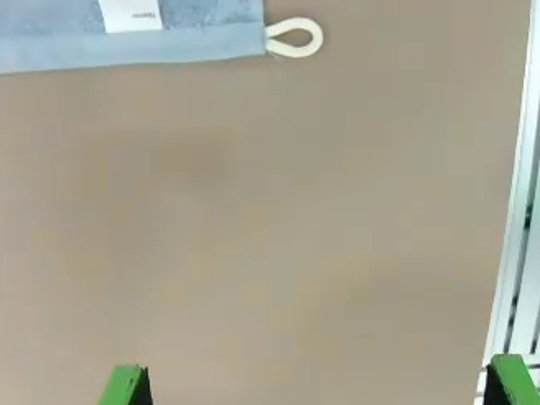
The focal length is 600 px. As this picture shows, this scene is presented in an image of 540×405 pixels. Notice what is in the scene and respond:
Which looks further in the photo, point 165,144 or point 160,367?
point 160,367

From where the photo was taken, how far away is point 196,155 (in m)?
0.339

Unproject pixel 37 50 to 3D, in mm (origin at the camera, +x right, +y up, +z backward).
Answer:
(-135, 87, -321)

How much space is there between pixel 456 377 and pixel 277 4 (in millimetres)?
266

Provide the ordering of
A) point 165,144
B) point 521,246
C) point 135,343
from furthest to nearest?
point 521,246
point 135,343
point 165,144

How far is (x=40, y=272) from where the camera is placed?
360 millimetres

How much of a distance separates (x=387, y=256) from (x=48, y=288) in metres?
0.215

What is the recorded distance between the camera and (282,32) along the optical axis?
318 mm

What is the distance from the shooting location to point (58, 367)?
1.248 feet

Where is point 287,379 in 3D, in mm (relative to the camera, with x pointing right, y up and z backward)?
(10, -116, -381)

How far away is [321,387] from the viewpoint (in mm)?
383

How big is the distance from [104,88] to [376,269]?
0.193 m

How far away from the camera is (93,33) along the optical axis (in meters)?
0.319

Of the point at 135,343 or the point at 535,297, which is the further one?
the point at 535,297

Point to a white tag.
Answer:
(129, 7)

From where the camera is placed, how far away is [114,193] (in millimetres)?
346

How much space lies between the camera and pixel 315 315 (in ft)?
1.204

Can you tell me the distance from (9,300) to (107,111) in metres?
0.145
